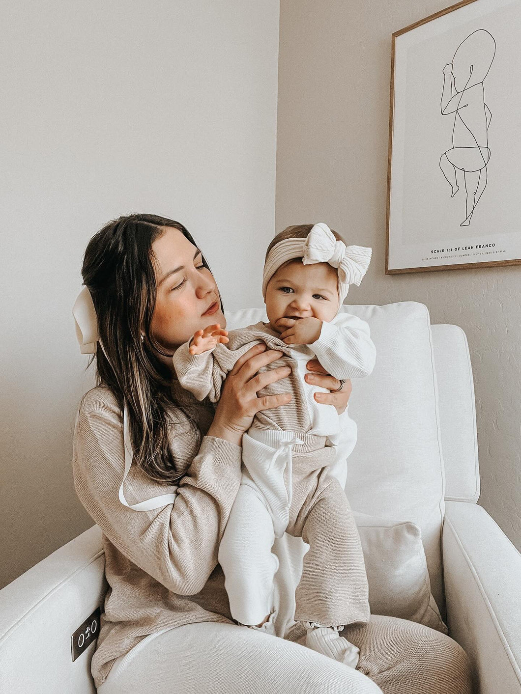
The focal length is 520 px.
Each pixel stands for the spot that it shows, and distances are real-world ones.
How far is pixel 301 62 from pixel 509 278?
1.20 metres

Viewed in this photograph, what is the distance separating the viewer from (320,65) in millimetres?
1923

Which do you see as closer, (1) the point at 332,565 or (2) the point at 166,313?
(1) the point at 332,565

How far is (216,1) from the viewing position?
1905 millimetres

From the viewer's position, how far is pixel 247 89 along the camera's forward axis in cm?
201

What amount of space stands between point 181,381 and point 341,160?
1.26m

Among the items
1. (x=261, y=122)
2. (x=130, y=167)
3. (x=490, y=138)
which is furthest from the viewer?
(x=261, y=122)

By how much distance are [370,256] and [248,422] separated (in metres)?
0.40

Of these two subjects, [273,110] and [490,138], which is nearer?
[490,138]

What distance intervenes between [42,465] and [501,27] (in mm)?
1778

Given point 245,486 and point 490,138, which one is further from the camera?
point 490,138

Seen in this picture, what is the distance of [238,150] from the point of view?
2.00 meters

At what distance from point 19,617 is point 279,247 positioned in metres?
0.76

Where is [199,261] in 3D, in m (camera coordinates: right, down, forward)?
(-0.13, -0.18, 1.10)

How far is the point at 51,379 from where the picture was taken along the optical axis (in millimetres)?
1590

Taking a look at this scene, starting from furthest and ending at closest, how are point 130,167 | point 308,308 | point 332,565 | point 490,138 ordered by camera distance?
point 130,167, point 490,138, point 308,308, point 332,565

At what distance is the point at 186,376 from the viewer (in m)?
0.90

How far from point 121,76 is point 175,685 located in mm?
1645

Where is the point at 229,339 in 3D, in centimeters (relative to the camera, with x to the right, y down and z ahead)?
(-6, -1, 102)

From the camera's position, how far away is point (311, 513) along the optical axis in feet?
3.00

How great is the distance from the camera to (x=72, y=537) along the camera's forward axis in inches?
64.0

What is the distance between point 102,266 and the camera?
39.9 inches

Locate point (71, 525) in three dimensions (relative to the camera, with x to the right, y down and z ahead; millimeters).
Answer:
(-588, 555, 1622)
